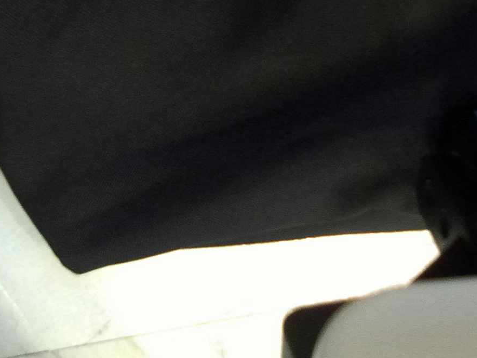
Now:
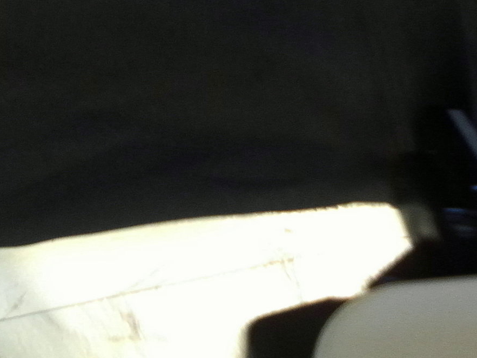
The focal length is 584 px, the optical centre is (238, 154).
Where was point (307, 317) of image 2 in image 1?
on the gripper
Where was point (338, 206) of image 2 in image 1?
hidden
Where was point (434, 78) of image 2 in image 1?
moved
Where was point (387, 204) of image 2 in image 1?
out of view
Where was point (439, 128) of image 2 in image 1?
moved
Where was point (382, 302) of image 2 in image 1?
on the gripper
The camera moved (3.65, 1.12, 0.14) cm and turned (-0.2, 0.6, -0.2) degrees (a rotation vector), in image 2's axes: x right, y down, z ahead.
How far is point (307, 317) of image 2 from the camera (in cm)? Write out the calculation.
In image 1: it moves with the camera, so can't triangulate
Estimated depth ≈ 9.8 cm
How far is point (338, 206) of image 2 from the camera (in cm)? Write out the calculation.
In image 1: hidden, so can't triangulate
Estimated depth ≈ 20.6 cm
